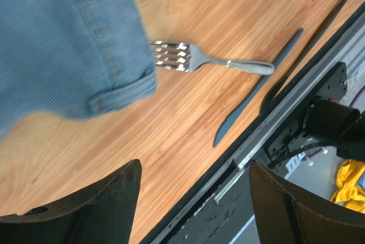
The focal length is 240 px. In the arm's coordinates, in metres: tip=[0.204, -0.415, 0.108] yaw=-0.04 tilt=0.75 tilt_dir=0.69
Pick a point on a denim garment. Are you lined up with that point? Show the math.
Denim garment: pixel (39, 50)
Going straight down, the gripper lands at: (135, 121)
Gap right in the picture ≈ -0.066 m
Gap up in the picture ≈ 0.066 m
Picture right, in the arm's axes = (cos(yaw), sin(yaw)) = (cos(-0.04), sin(-0.04)) = (0.999, -0.040)
Picture up, in the arm's axes = (-sin(yaw), cos(yaw)) = (0.040, 0.999)
Move = gap right * picture right + gap up * picture up = -0.066 * (0.999, -0.040) + 0.066 * (0.040, 0.999) = (-0.063, 0.069) m
Target = tip + move = (0.204, -0.415) + (-0.063, 0.069) = (0.141, -0.346) m
Length of the move = sqrt((-0.063)^2 + 0.069^2) = 0.093 m
Lined up (within 0.02 m)? 0.093 >= 0.02, so no
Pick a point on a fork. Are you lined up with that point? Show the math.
Fork: pixel (201, 58)
Going straight down, the gripper lands at: (135, 121)
Gap right in the picture ≈ 0.067 m
Gap up in the picture ≈ 0.054 m
Picture right, in the arm's axes = (cos(yaw), sin(yaw)) = (cos(-0.04), sin(-0.04)) = (0.999, -0.040)
Picture up, in the arm's axes = (-sin(yaw), cos(yaw)) = (0.040, 0.999)
Move = gap right * picture right + gap up * picture up = 0.067 * (0.999, -0.040) + 0.054 * (0.040, 0.999) = (0.069, 0.051) m
Target = tip + move = (0.204, -0.415) + (0.069, 0.051) = (0.273, -0.364) m
Length of the move = sqrt(0.069^2 + 0.051^2) = 0.086 m
Lined up (within 0.02 m)? 0.086 >= 0.02, so no
